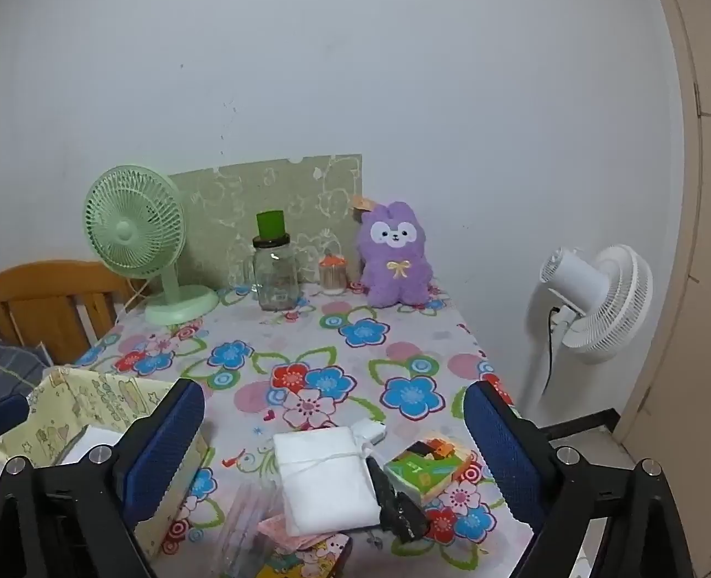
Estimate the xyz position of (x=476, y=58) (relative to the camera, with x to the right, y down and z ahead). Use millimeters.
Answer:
(282, -515, 597)

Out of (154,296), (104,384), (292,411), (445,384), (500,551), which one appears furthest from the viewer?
(154,296)

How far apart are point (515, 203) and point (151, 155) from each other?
0.870m

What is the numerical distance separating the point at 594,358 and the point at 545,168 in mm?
458

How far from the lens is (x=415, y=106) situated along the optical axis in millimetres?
643

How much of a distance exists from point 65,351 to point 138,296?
17.39 inches

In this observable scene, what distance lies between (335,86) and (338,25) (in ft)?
0.493

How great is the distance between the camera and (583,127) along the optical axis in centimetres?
65.5

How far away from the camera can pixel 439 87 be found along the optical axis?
0.626 m

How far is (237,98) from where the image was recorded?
0.614 meters

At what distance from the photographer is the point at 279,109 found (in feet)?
2.077

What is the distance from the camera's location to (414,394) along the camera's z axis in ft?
1.350

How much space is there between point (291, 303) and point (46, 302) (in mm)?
827

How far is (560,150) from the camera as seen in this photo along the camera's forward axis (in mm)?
681

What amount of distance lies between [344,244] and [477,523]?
61.9 centimetres

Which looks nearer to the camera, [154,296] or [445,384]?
[445,384]

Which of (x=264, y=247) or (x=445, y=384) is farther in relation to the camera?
(x=264, y=247)

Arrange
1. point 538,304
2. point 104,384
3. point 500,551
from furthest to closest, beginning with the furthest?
point 538,304, point 104,384, point 500,551

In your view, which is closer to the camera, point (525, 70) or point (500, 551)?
point (500, 551)

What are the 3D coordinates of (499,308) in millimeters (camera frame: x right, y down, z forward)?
(379, 51, 832)

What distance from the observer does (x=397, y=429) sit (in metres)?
0.356

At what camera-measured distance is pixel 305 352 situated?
51.0cm

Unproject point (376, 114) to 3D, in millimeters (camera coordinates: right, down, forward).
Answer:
(49, -367, 648)
